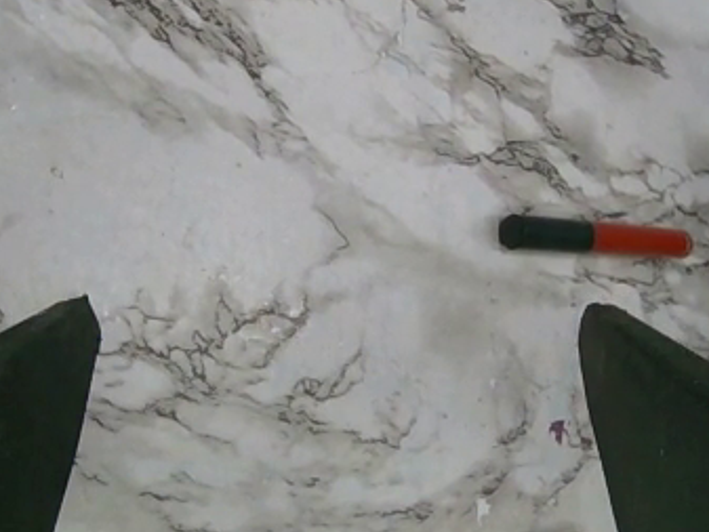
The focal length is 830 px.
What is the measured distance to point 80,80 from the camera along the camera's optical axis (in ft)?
0.74

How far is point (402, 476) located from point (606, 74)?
190 mm

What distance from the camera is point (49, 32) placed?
0.725 ft

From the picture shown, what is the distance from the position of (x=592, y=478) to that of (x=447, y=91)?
0.16 meters

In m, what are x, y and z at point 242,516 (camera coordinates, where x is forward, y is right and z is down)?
(0.247, -0.033, 0.073)

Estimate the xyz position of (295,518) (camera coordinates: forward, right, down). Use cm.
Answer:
(25.7, -1.8, 7.7)

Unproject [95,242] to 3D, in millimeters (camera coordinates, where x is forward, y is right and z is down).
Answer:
(226, -70, -7)

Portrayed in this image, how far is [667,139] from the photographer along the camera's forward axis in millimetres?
367

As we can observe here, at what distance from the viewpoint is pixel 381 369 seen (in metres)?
0.28

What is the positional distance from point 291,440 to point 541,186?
14.1 cm

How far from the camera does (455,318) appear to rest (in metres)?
0.29

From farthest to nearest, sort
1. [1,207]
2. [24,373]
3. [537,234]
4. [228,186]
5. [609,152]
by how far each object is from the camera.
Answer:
[609,152] → [537,234] → [228,186] → [1,207] → [24,373]

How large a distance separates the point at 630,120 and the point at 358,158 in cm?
14.4

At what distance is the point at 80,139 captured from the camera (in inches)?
8.85

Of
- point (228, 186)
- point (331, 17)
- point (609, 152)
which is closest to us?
point (228, 186)

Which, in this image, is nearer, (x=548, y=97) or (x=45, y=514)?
(x=45, y=514)

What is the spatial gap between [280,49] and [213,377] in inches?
4.10

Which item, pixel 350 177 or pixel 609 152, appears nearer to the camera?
pixel 350 177

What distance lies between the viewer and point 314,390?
0.26 metres

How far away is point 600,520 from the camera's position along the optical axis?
331 mm

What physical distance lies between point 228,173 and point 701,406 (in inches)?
7.00

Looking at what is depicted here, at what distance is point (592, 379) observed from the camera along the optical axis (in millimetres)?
143
